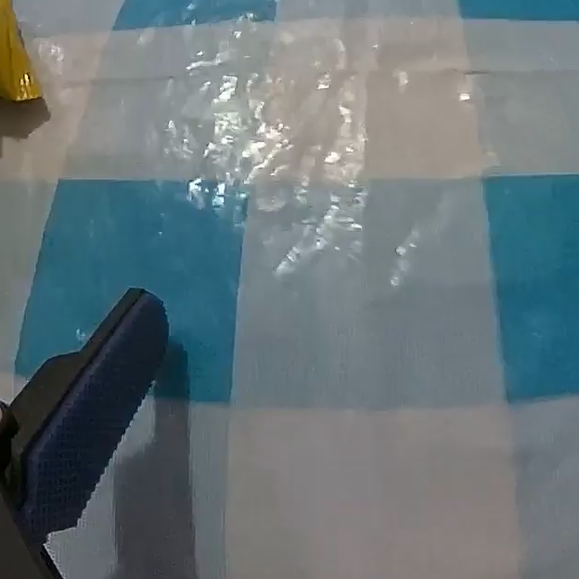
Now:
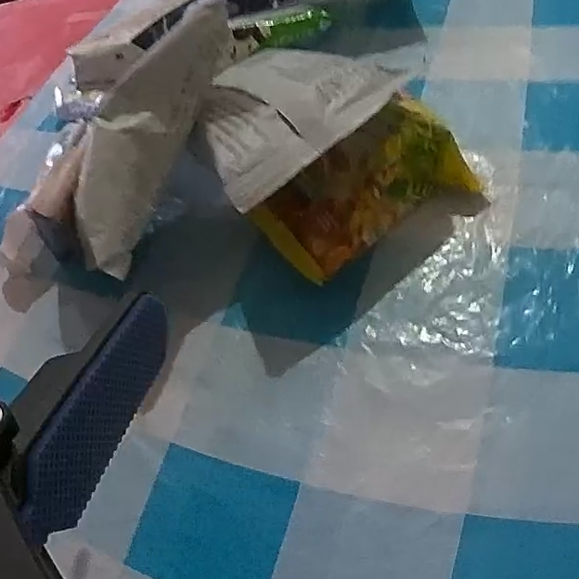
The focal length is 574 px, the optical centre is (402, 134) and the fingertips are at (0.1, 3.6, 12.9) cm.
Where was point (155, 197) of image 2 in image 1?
out of view
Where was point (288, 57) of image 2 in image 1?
out of view
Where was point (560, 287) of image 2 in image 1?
[120, 247]
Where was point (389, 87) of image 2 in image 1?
out of view
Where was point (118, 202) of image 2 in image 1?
out of view
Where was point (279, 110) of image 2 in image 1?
out of view
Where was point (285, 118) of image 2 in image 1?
out of view
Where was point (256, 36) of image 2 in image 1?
out of view
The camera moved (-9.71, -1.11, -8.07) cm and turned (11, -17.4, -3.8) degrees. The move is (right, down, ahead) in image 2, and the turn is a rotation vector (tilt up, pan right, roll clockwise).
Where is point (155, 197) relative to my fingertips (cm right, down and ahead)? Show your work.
Match in image 1: out of view, so can't triangulate
Depth by eye ≈ 21.8 cm
Right of the camera ≈ -10.1 cm
Down from the camera ≈ 2.6 cm
From the fingertips = (right, down, depth) − fingertips = (-10.1, 2.6, 21.8) − (0.1, 3.6, 12.9) = (-10.2, -1.0, 8.9) cm
Between the fingers? no
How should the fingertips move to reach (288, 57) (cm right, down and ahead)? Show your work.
Match in image 1: out of view, so can't triangulate
Depth by eye ≈ 27.8 cm
Right of the camera ≈ -5.7 cm
Down from the camera ≈ -3.8 cm
From the fingertips = (right, down, depth) − fingertips = (-5.7, -3.8, 27.8) − (0.1, 3.6, 12.9) = (-5.8, -7.4, 14.9) cm
Between the fingers? no
